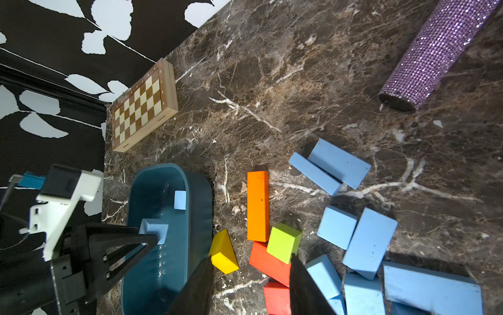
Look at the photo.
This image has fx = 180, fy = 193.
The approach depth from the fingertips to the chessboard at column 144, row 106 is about 14 in.
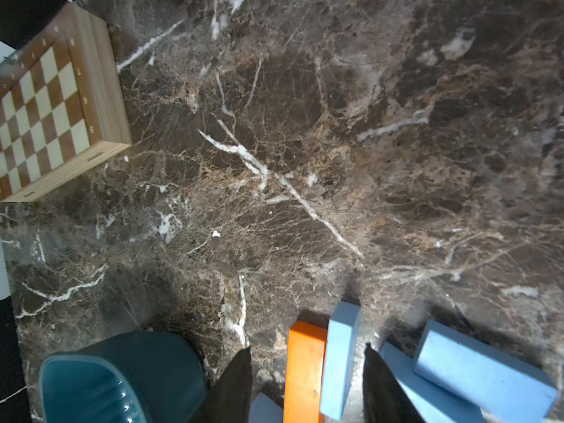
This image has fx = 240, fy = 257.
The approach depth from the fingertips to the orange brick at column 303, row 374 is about 2 in.
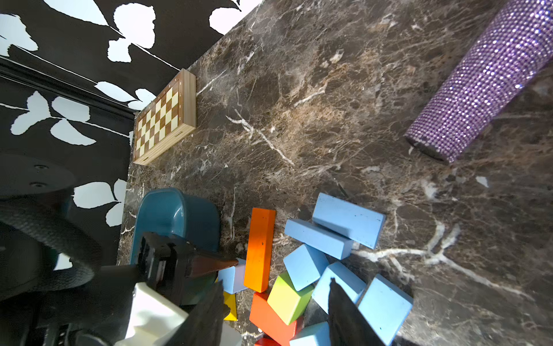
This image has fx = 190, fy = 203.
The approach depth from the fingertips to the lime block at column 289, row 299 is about 2 in.
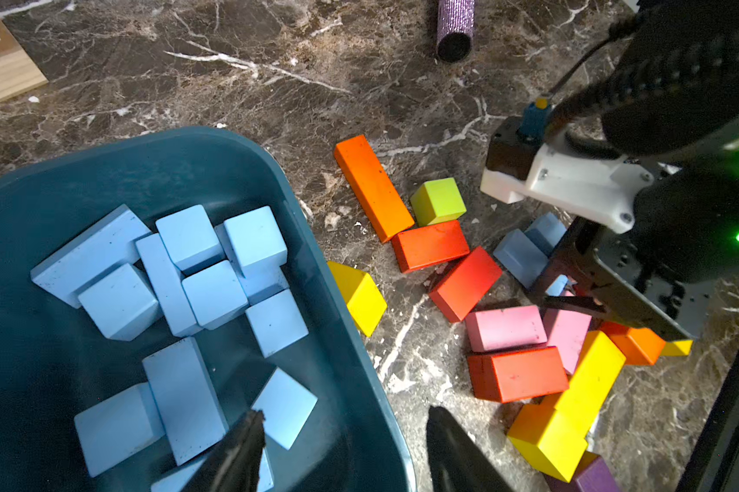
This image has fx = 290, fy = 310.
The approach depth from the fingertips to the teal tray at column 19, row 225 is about 3 in.
